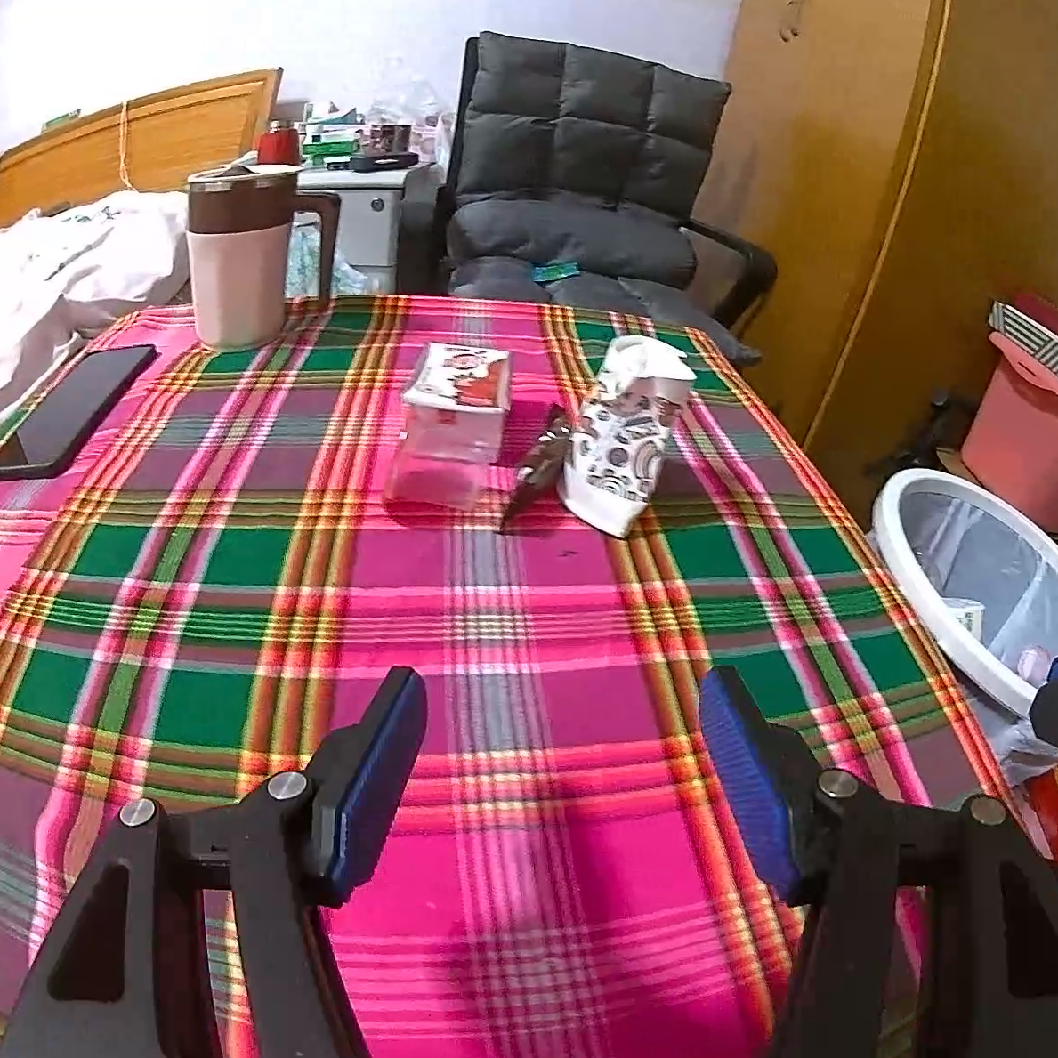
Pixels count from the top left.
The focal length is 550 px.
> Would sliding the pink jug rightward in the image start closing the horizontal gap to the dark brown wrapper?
yes
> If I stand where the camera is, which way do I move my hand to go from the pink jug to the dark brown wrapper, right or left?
right
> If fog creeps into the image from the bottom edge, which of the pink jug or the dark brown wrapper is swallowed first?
the dark brown wrapper
